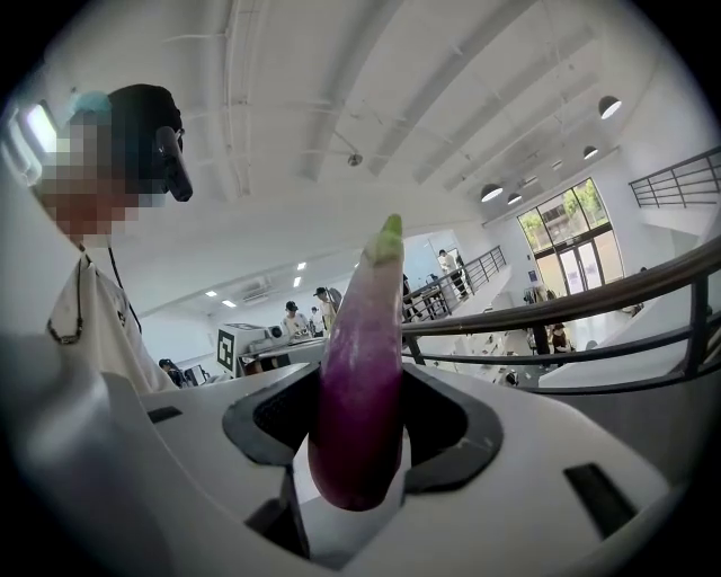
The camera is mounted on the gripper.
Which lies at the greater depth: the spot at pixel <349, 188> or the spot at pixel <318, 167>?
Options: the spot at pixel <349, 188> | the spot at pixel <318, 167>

the spot at pixel <349, 188>

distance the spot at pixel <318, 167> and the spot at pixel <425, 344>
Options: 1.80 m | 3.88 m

3.88 m

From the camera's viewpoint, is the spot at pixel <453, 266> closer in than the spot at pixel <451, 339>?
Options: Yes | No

No

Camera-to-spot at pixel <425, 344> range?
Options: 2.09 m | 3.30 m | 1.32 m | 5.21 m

3.30 m

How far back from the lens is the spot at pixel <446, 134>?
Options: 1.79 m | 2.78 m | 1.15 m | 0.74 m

2.78 m

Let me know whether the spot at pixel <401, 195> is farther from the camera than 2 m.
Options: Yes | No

Yes

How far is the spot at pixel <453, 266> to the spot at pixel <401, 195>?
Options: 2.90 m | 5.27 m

2.90 m

